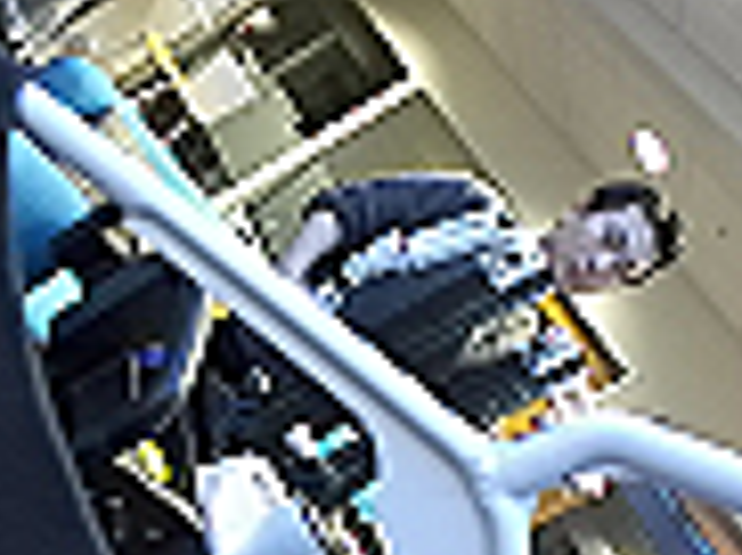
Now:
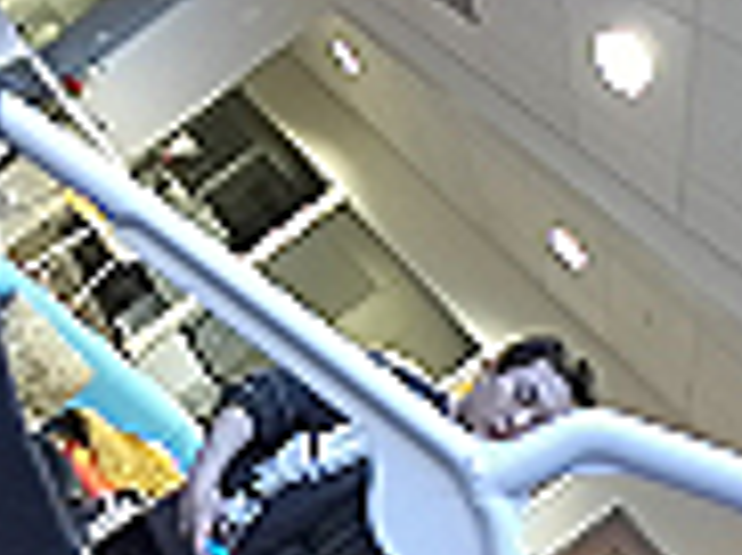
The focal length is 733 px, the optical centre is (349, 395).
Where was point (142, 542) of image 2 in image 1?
[228, 340]
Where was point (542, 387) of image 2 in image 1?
[631, 234]
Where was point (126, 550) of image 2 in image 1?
[217, 344]
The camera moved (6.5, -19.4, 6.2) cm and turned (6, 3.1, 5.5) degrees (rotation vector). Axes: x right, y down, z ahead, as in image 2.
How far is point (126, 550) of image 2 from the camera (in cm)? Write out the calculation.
Match in image 1: (217, 344)
Lens distortion: small
Without the rotation = (217, 344) rotated by (-6, -3.1, -5.5) degrees = (175, 436)
Disparity in y = 436 - 550 = -114 px
Pixels from centre = 436 - 395 = 41 px
Depth = (focal length * move down - pixels from centre * move ahead) / disparity = (733 * (-19.4) - 41 * 6.2) / (-114) = (-14220.2 - 254.2) / (-114) = -14474.4 / (-114) = 127.0 cm
